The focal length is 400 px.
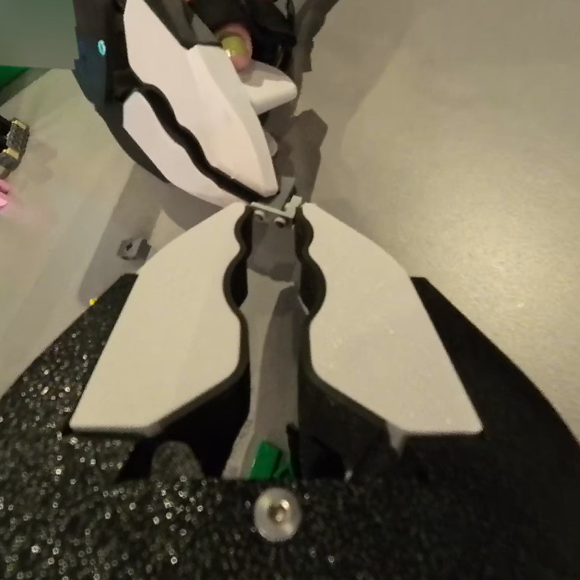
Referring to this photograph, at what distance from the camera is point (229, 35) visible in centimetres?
14.4

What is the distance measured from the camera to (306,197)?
18.3cm

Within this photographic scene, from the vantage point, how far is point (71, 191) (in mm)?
282

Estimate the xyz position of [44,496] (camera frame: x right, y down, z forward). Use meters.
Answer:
(-0.034, 0.027, 0.058)

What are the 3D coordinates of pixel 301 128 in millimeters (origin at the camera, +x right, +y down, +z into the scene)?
(5, -88, 200)

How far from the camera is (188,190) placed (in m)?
0.160

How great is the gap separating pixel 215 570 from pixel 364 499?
0.065ft

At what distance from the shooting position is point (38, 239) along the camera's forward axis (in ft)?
0.910

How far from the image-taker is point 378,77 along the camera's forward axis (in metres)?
0.189

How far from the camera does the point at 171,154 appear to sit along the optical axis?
159 millimetres

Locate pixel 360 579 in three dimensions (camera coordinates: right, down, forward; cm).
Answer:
(0.7, 3.1, 5.0)

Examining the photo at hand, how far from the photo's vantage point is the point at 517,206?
14.0 centimetres

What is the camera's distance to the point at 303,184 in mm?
187
